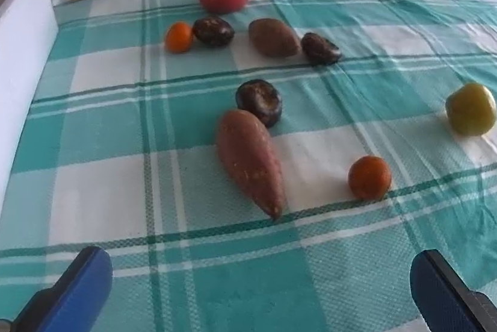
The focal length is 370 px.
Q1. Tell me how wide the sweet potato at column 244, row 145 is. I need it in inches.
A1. 1.4

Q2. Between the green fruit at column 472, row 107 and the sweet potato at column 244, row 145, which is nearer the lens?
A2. sweet potato

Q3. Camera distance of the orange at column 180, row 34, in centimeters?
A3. 38.0

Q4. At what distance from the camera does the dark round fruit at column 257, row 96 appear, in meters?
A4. 0.302

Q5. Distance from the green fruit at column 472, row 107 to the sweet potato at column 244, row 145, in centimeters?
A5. 21.1

